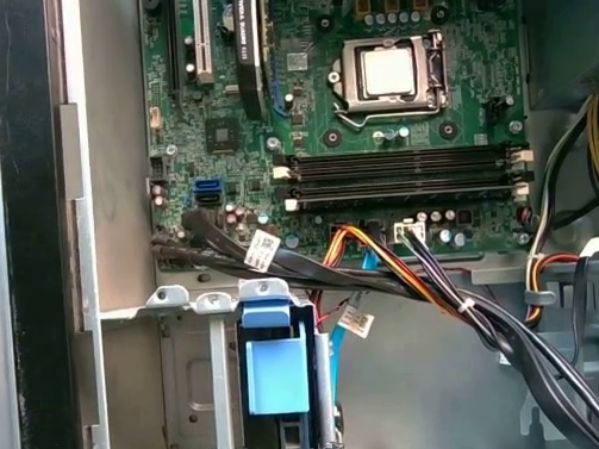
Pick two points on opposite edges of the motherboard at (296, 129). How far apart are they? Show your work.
True span: about 24.3 cm
Opposite edges: (148, 129), (524, 129)
Span in the image = 524 - 148 = 376 px
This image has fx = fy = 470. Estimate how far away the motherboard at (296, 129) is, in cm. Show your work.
Depth = focal length * true span / span in the image = 470 * 24.3 / 376 = 30.4 cm
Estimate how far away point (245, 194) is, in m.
0.305
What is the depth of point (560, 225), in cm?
30.9
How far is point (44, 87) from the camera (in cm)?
15.0
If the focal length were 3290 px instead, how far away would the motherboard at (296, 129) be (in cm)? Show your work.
Depth = focal length * true span / span in the image = 3290 * 24.3 / 376 = 212.6 cm
